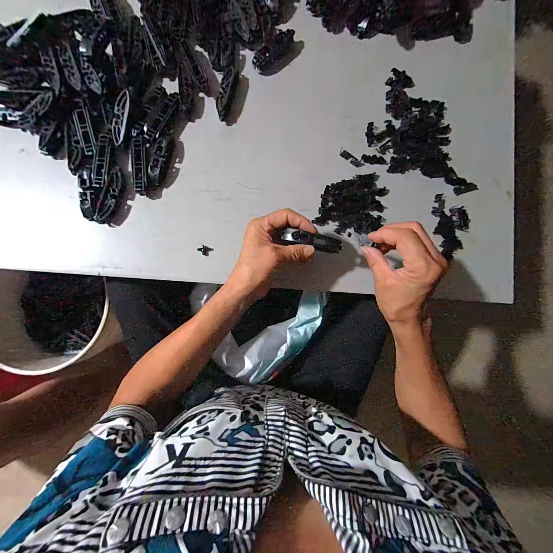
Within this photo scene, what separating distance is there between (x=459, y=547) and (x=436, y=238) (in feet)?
1.14

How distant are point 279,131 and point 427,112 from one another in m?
0.23

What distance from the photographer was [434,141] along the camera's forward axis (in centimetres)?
38.5

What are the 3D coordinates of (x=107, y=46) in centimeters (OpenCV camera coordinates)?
(-22.9, -31.2, 33.8)

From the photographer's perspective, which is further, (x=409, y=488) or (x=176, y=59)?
(x=176, y=59)

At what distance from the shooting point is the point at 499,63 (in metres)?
0.40

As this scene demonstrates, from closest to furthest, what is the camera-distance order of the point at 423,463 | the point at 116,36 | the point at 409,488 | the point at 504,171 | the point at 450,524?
the point at 450,524
the point at 409,488
the point at 423,463
the point at 116,36
the point at 504,171

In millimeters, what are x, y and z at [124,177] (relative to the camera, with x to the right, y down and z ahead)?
(-214, -140, 352)

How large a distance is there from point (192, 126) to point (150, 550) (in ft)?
1.47

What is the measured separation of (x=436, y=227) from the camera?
1.270 feet

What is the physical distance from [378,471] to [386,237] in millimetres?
219

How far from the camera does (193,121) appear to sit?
0.37 metres

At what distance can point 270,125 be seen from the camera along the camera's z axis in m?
0.39

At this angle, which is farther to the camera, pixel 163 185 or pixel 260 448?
pixel 163 185

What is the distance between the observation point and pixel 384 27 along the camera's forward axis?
0.39 metres

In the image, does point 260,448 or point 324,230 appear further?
point 324,230

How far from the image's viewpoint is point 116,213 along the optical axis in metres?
0.35

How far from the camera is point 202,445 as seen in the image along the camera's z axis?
20.5 centimetres

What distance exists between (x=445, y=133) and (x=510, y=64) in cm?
15.5

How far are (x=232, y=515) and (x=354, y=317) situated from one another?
40.3cm

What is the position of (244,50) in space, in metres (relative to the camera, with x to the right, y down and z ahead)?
(-0.049, -0.343, 0.377)

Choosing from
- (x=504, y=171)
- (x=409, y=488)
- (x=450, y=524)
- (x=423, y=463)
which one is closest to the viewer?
(x=450, y=524)
